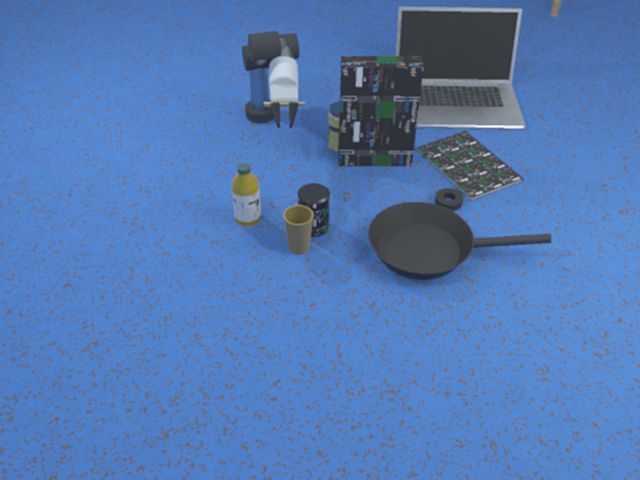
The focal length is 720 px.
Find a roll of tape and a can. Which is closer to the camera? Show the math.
Roll of tape: at (450, 195), depth ≈ 178.6 cm
Can: at (317, 205), depth ≈ 161.5 cm
Comparison: 161.5 < 178.6
Closer to the camera: can
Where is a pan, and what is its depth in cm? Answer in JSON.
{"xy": [430, 240], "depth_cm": 167.4}
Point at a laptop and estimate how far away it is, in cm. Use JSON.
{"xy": [463, 65], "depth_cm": 215.6}
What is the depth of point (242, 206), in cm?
166.9
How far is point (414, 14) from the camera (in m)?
2.090
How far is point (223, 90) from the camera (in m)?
2.160
